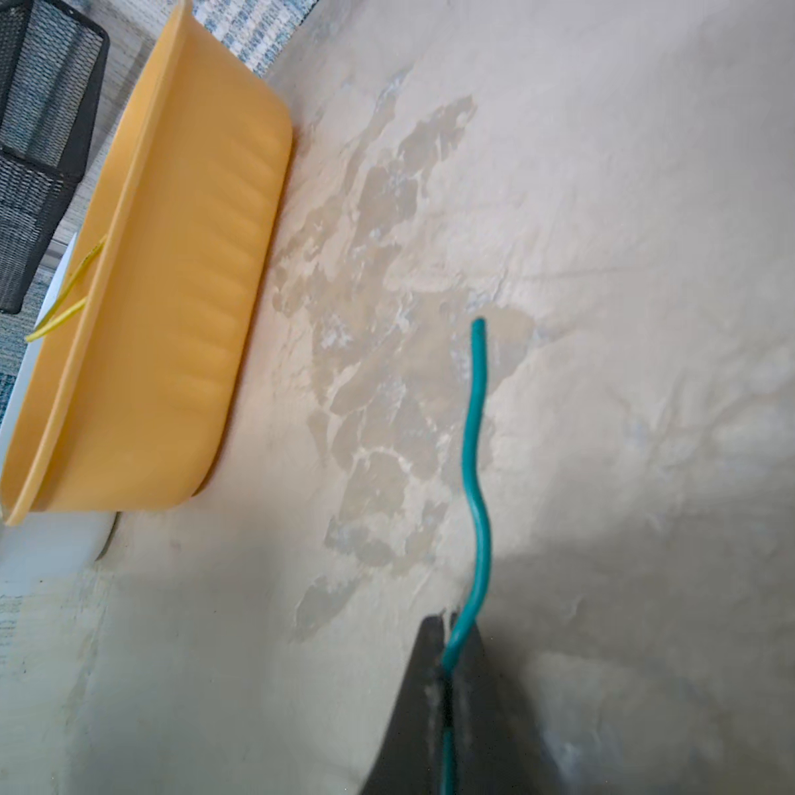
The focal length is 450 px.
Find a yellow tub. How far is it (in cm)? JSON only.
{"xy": [124, 412], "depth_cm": 17.7}
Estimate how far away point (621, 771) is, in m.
0.074
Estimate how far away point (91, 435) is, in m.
0.169
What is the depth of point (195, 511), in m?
0.221
